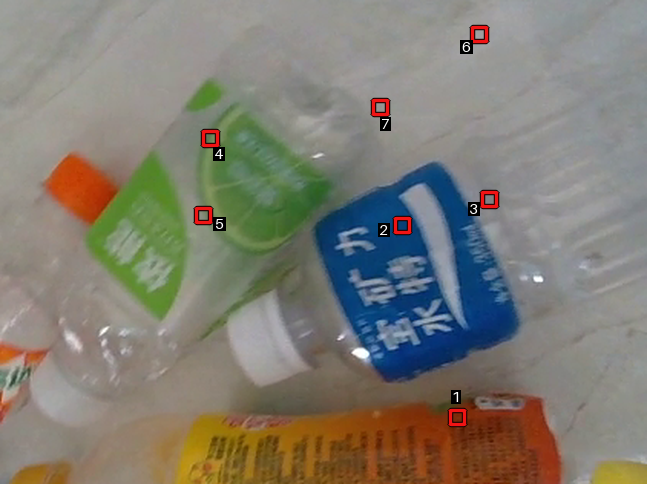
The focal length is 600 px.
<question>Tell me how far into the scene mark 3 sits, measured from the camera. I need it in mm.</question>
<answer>221</answer>
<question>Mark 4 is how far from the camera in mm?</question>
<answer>192</answer>
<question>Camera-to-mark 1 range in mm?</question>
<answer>196</answer>
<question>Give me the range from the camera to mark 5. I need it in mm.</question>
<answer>193</answer>
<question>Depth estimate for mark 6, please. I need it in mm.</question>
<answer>235</answer>
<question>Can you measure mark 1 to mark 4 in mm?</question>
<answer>120</answer>
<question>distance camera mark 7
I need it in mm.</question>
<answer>241</answer>
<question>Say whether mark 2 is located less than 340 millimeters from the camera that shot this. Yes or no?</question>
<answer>yes</answer>
